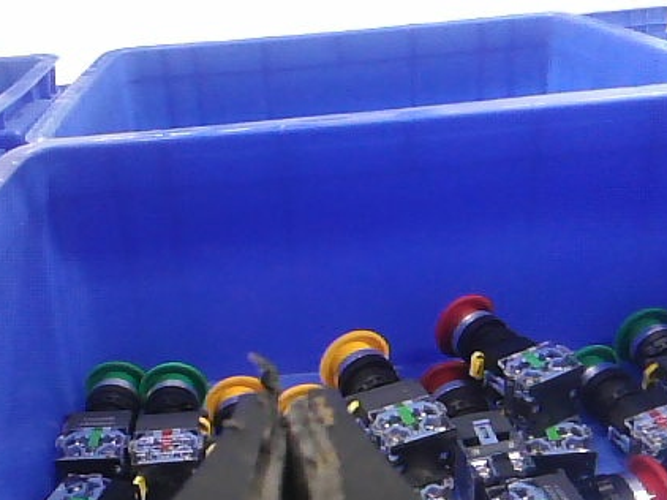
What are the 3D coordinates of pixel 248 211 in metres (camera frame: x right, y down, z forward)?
(-0.047, -0.022, 0.430)

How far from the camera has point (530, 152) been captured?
43.5cm

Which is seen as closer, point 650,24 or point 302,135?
point 302,135

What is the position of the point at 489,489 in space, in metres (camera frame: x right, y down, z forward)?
(0.070, 0.108, 0.354)

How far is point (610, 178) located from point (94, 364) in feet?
1.028

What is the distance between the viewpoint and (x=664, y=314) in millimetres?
464

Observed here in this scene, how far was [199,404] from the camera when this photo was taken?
0.420m

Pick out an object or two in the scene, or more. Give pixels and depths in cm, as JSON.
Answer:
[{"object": "yellow button", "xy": [351, 345], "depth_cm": 40.0}, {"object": "red button", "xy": [457, 314], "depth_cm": 42.9}]

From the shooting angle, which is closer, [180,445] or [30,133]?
[180,445]

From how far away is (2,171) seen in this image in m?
0.370

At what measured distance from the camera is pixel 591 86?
65.0cm

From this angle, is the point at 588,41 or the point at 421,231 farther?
the point at 588,41

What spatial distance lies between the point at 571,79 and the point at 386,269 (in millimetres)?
328

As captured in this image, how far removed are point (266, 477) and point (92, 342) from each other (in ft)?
1.225

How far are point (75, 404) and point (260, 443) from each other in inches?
13.85

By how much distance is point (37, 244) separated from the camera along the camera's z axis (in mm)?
396

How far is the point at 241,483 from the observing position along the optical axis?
0.298 feet

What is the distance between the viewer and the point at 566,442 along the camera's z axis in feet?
1.254
